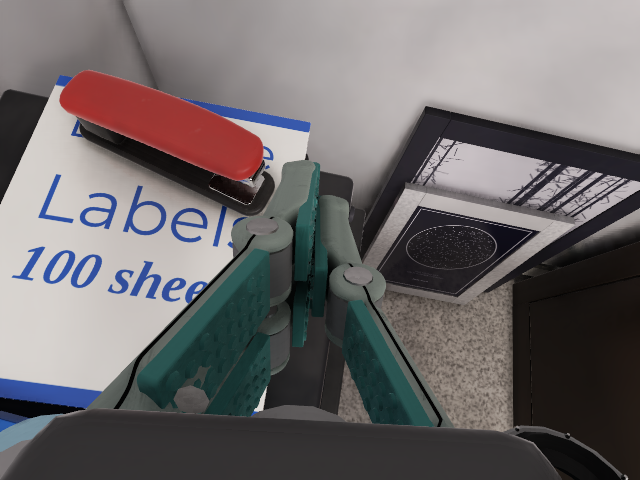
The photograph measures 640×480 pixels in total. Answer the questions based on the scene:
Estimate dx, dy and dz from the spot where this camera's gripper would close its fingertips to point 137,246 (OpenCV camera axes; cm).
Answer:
(-12.3, 0.6, 12.4)

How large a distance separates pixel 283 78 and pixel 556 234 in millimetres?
688

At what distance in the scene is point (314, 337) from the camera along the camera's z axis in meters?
0.321

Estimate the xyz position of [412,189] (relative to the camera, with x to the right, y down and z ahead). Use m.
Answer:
(0.195, -0.107, 0.787)

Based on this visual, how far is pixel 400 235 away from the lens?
94.4cm

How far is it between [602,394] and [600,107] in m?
0.660

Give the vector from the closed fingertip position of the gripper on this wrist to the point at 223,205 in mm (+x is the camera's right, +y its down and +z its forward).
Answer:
(-68, -24, 138)

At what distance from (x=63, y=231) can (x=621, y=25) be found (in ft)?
2.065

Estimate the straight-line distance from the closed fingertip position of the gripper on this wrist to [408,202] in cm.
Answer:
72.1

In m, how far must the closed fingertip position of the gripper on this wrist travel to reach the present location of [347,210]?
0.015

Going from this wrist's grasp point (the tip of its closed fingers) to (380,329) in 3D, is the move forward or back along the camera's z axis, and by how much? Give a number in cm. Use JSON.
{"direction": "back", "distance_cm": 5.0}

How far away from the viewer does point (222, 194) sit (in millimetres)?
268

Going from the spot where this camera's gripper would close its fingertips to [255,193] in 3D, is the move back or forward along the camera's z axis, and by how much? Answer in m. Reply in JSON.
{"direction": "forward", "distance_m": 0.137}

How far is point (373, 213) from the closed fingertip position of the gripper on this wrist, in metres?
0.805

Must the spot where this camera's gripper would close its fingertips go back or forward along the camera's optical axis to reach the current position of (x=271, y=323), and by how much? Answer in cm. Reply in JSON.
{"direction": "back", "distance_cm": 3.4}

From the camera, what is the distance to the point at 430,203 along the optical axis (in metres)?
0.814

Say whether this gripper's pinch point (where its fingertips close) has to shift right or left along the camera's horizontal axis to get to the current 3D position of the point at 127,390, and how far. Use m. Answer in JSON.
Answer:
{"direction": "left", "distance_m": 0.026}

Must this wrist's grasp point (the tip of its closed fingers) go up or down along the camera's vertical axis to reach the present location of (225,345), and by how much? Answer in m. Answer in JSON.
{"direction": "down", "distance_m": 0.021}

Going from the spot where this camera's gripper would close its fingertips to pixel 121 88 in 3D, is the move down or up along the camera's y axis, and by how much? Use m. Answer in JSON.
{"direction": "up", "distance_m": 0.095}

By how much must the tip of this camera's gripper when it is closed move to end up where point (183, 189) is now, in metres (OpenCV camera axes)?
(-0.098, -0.036, 0.141)
